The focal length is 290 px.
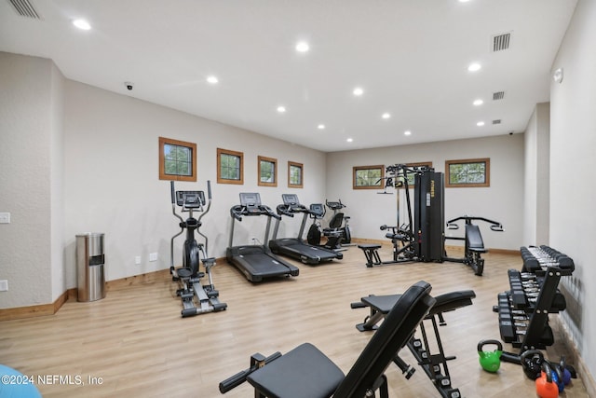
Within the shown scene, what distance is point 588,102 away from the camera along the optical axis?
2.19 metres

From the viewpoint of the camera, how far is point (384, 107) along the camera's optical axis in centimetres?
524

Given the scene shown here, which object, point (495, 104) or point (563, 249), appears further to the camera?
point (495, 104)

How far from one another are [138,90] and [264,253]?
372 cm

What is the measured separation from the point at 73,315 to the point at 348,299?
3339 millimetres

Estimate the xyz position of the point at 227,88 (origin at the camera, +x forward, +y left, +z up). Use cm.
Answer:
(435, 105, 165)

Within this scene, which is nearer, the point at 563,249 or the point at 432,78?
the point at 563,249

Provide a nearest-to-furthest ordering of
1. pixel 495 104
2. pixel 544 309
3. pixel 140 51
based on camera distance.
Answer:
pixel 544 309
pixel 140 51
pixel 495 104

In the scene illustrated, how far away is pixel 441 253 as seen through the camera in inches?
246

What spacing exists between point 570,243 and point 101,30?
4824 millimetres

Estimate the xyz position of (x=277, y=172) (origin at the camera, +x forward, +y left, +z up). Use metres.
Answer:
(7.82, 0.54, 0.70)

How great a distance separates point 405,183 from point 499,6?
4489 millimetres

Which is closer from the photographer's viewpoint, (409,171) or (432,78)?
(432,78)

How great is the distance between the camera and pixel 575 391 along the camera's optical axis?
2027 millimetres

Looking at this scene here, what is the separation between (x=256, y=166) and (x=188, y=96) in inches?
106

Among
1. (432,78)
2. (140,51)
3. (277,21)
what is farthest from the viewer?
(432,78)

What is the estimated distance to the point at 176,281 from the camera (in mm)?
4656

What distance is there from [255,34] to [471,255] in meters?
5.62

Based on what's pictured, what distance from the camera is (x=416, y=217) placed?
6441mm

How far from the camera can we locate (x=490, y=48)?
3.19 meters

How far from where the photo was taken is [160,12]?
8.54ft

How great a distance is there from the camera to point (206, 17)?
2.67 m

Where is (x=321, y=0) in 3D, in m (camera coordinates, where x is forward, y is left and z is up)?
(2.44, -0.20, 1.66)
